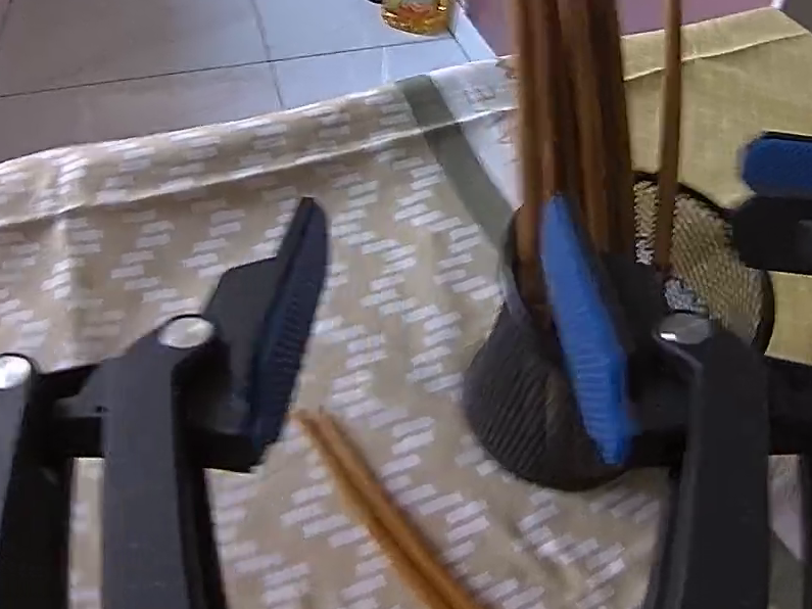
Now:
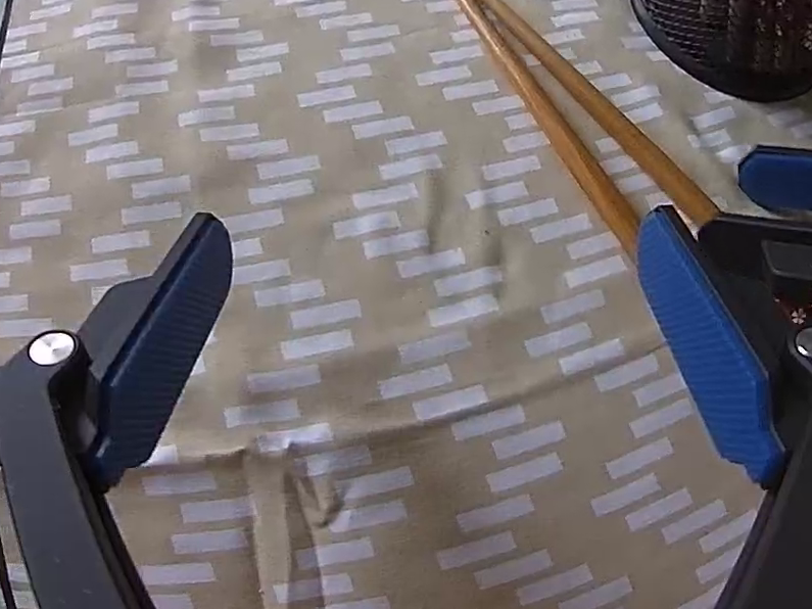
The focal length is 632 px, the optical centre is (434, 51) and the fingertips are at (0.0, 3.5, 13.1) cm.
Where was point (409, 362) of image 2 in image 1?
out of view
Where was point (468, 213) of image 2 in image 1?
out of view
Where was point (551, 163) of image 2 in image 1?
[395, 580]
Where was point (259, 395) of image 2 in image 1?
out of view
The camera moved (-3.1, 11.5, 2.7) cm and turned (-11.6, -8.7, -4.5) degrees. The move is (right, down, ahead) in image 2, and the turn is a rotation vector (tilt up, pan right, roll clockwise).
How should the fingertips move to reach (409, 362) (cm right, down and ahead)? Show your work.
In image 1: out of view, so can't triangulate
Depth ≈ 12.7 cm
Right of the camera ≈ -0.6 cm
Down from the camera ≈ 6.8 cm
Offset = (right, down, depth) − fingertips = (-0.6, 6.8, 12.7) − (0.0, 3.5, 13.1) = (-0.6, 3.3, -0.4) cm
Between the fingers? no
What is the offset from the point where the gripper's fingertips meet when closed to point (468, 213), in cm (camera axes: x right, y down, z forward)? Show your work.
In image 1: out of view, so can't triangulate
Depth ≈ 15.4 cm
Right of the camera = (x − centre x) × depth ÷ focal length = (468 − 434) × 15.4 ÷ 632 = 0.8 cm
Down from the camera = (y − centre y) × depth ÷ focal length = (213 − 51) × 15.4 ÷ 632 = 3.9 cm
Offset = (right, down, depth) − fingertips = (0.8, 3.9, 15.4) − (0.0, 3.5, 13.1) = (0.8, 0.4, 2.3) cm
Between the fingers? no
